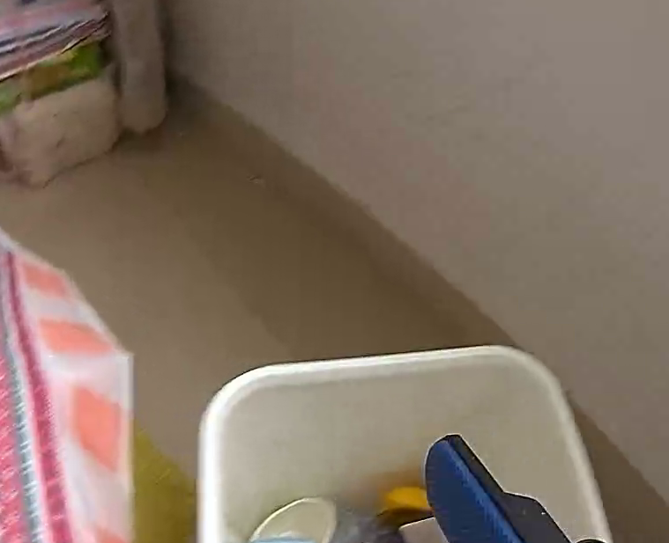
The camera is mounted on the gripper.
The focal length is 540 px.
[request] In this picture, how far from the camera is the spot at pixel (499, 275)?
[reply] 57 centimetres
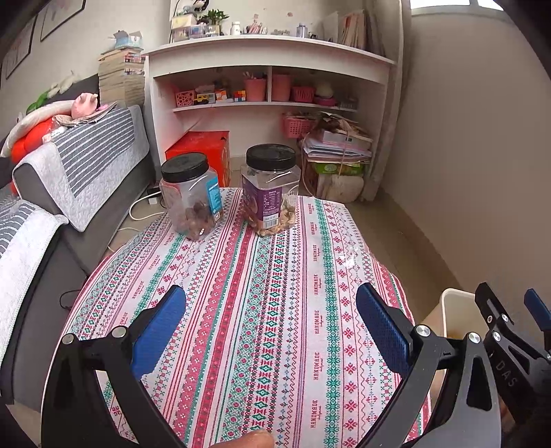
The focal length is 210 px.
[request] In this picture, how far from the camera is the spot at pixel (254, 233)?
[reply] 45 centimetres
